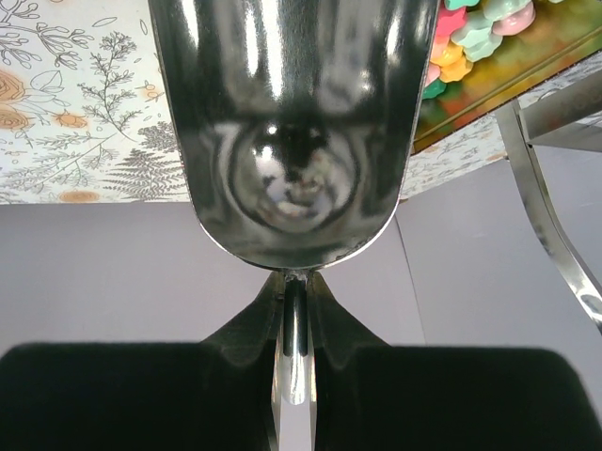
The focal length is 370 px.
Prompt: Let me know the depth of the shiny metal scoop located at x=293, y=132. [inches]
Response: Maybe 3.8 inches.

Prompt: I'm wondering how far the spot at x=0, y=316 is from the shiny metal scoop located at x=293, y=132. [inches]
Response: Looks like 18.9 inches.

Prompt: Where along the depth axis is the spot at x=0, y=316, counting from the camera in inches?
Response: About 16.3 inches from the camera.

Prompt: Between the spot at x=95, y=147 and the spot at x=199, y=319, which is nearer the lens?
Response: The spot at x=95, y=147 is closer to the camera.

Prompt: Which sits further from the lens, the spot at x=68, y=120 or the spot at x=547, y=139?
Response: It's the spot at x=547, y=139.

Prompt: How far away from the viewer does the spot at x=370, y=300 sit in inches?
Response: Around 28.3 inches.

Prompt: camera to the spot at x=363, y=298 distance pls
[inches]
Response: It's roughly 27.9 inches from the lens.

